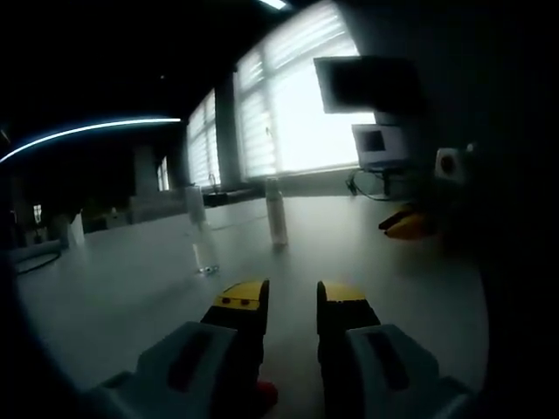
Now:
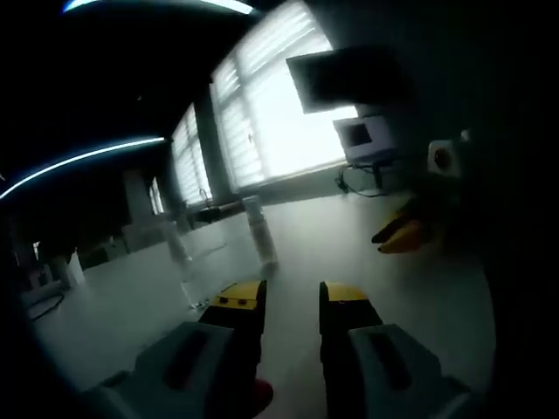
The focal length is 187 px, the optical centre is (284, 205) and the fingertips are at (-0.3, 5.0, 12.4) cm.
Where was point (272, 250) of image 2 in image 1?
[283, 230]
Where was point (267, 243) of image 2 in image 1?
[281, 222]
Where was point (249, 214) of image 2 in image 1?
[267, 192]
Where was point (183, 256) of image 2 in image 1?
[202, 218]
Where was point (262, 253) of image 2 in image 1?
[274, 230]
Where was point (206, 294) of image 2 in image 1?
[215, 263]
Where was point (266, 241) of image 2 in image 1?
[280, 220]
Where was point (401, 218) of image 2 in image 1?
[406, 211]
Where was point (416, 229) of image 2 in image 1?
[419, 220]
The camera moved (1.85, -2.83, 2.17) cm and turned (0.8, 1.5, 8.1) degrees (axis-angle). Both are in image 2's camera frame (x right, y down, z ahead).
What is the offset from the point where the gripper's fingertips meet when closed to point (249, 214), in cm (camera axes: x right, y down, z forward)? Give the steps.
Match in image 1: (267, 192)
Lens distortion: small
Corrected for the turn = (267, 192) rotated by (-0.8, -1.5, -8.1) degrees = (261, 197)
Disparity in y = 197 - 214 = -17 px
Pixels from centre = 197 - 205 = -8 px
Depth = (focal length × move down - pixels from centre × move ahead) / disparity = (187 × (-2.83) - (-8) × 2.17) / (-17) = (-529.21 - (-17.36)) / (-17) = -511.85 / (-17) = 30.1 cm
Right of the camera = (x - centre x) × depth / focal length = (249 - 284) × 30.1 / 187 = -5.6 cm
Down from the camera = (y - centre y) × depth / focal length = (214 - 205) × 30.1 / 187 = 1.4 cm
Offset = (right, down, depth) - fingertips = (-5.6, 1.4, 30.1) - (-0.3, 5.0, 12.4) = (-5.3, -3.6, 17.7) cm
Is that point where the fingertips would close? no
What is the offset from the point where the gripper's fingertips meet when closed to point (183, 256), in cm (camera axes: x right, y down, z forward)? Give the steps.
Match in image 1: (202, 218)
Lens distortion: too large to triangulate
Depth by eye ≈ 21.6 cm
Right of the camera ≈ -13.3 cm
Down from the camera ≈ 6.8 cm
Offset = (right, down, depth) - fingertips = (-13.3, 6.8, 21.6) - (-0.3, 5.0, 12.4) = (-13.0, 1.8, 9.2) cm
Is that point where the fingertips would close? no
